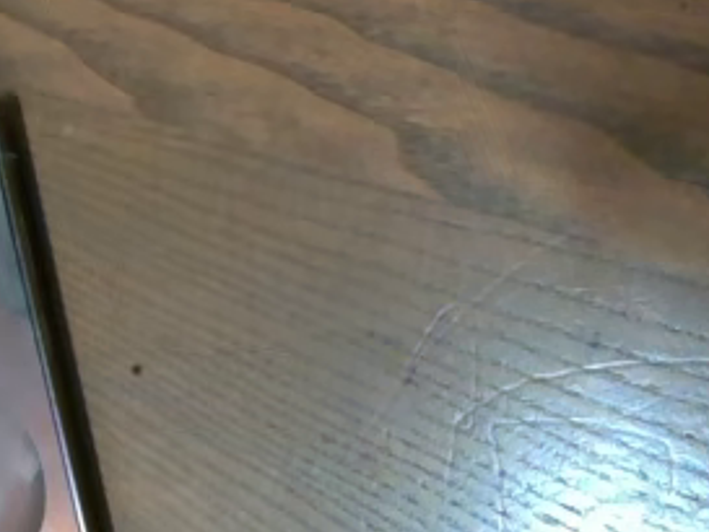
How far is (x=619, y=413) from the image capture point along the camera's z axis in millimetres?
150

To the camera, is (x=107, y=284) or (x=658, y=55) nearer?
(x=658, y=55)

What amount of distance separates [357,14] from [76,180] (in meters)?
0.099

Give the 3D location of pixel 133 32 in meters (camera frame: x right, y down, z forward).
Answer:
(-0.056, -0.059, 0.213)

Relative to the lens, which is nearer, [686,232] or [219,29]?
[686,232]

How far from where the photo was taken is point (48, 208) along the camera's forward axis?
23.9cm

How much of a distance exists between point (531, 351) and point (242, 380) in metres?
0.074

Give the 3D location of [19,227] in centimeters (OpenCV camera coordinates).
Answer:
(-9.5, -1.1, 23.3)

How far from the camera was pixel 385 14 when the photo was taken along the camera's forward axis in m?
0.171

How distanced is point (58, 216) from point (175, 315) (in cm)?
5.4

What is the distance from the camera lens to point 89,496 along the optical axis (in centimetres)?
23.2

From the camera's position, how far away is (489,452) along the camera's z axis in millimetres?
165

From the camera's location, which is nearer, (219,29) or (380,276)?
(380,276)

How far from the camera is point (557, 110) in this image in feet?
0.502

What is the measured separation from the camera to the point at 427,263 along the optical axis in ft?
0.557

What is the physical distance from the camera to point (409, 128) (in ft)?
0.558

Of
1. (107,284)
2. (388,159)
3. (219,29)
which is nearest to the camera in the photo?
(388,159)

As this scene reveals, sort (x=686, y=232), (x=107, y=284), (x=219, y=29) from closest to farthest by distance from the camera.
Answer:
(x=686, y=232)
(x=219, y=29)
(x=107, y=284)

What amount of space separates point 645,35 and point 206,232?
107mm

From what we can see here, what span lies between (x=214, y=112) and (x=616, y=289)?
10.1 cm

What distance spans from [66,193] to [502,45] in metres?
0.133

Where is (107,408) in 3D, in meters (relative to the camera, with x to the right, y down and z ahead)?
(-0.070, 0.040, 0.231)

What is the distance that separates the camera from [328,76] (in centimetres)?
18.0
